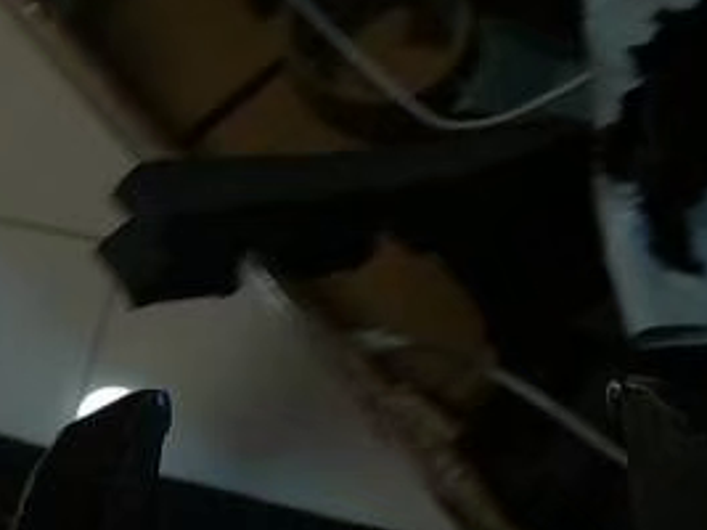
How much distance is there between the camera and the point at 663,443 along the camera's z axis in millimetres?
100

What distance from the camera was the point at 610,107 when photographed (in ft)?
1.034

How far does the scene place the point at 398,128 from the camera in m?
0.414

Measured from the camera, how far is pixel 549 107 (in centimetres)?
38.9

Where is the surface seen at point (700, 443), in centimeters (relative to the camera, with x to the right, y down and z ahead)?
(2.9, 1.5, 9.3)

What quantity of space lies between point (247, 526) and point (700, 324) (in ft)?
1.721

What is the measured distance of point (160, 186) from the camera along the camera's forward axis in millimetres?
246

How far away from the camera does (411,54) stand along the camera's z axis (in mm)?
415

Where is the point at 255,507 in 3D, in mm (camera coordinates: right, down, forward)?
(-71, 173, 770)

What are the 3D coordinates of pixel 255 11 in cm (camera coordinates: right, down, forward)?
(-4.0, -10.3, 43.8)

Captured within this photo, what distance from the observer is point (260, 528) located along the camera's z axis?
765 mm

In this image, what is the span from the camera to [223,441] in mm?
790

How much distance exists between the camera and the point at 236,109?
43.1cm
